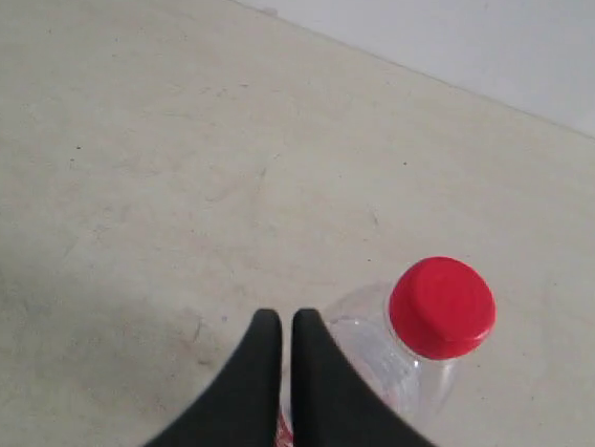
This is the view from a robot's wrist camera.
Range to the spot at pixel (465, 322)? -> Approximately 174 millimetres.
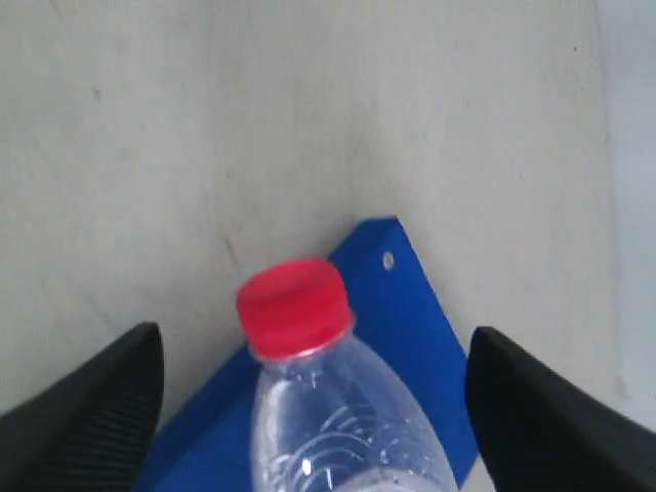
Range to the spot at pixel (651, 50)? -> Approximately 420 millimetres.
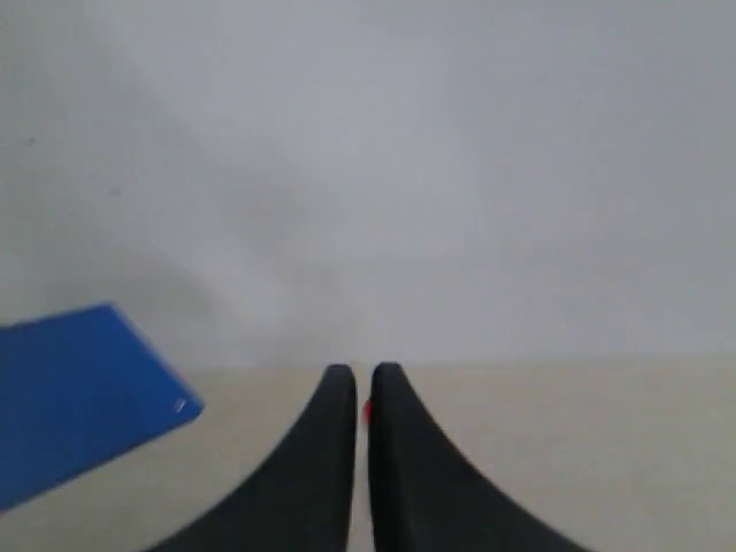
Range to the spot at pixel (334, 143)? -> Approximately 660 millimetres.
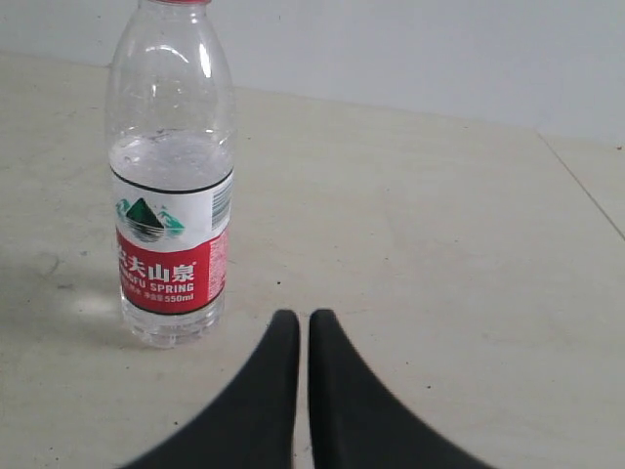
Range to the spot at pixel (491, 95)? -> Approximately 657 millimetres.
